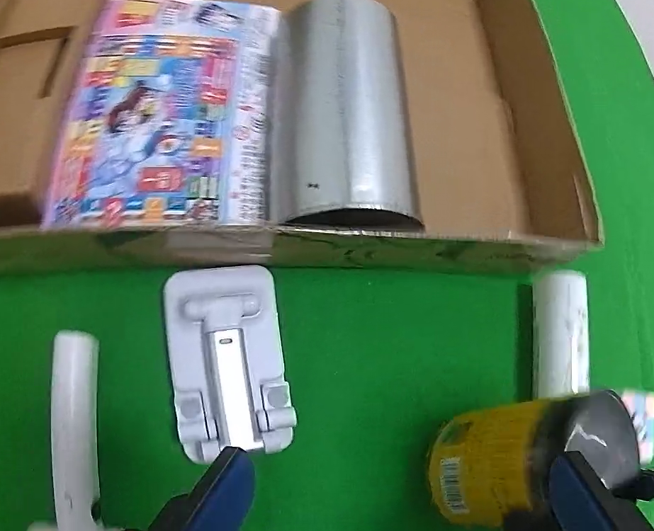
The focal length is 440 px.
The camera's distance to the point at [268, 78] comes out to 10 inches.
The camera's distance to the point at [105, 361] comes out to 9 inches.
The camera's distance to the point at [308, 216] comes out to 8 inches.
The camera's distance to the point at [518, 5] comes out to 14 inches.
The camera's distance to the point at [134, 340] comes out to 9 inches.
